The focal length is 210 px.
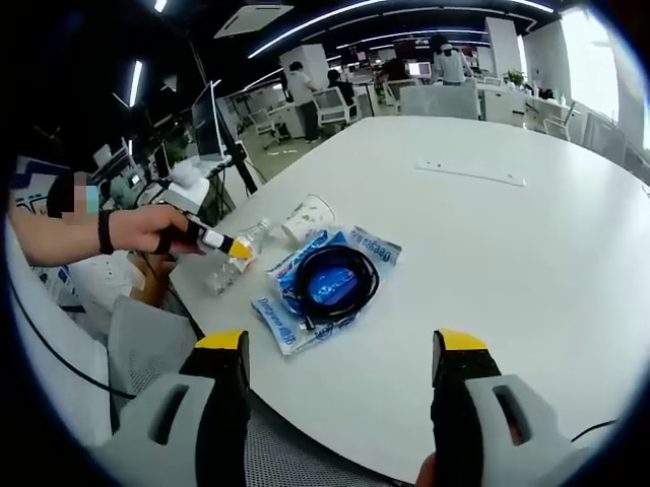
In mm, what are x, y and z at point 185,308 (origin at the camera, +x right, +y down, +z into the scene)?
(-314, 151, 348)

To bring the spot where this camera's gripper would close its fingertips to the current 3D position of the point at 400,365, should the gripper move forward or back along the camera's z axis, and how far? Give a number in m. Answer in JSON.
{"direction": "forward", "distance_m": 0.073}

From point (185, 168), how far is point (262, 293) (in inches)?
9.39

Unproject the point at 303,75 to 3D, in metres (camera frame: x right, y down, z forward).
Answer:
(-0.537, -2.649, 2.761)

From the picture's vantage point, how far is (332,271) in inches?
11.93

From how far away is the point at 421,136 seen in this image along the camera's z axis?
0.674 metres

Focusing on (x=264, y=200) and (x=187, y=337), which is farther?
(x=264, y=200)

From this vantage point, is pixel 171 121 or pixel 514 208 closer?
pixel 514 208

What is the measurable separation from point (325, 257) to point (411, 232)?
15.1 centimetres

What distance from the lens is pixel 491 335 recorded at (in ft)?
0.609

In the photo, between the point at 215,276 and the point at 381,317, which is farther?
the point at 215,276

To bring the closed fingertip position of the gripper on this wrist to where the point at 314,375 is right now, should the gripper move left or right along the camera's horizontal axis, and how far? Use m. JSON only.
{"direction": "left", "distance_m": 0.037}

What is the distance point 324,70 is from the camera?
3.801 metres

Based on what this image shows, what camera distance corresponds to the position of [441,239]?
1.040ft

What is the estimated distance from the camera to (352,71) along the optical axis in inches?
108.91

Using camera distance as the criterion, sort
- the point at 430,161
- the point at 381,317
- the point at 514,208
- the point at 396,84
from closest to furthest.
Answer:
the point at 381,317 < the point at 514,208 < the point at 430,161 < the point at 396,84

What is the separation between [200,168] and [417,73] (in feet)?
10.792

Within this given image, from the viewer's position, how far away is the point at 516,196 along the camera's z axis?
33.4cm

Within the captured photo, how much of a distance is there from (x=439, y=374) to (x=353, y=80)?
378.9cm

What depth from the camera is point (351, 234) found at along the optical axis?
358mm

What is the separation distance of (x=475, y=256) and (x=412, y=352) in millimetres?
174

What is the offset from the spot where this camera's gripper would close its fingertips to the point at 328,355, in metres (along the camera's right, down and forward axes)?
(-0.020, 0.089, 0.104)

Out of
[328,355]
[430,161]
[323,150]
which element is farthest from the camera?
[323,150]

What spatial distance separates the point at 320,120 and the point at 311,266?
2.998 m

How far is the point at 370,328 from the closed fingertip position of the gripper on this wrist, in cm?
13.5

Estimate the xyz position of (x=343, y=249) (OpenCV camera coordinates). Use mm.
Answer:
(12, 18, 315)

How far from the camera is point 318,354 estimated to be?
0.235 meters
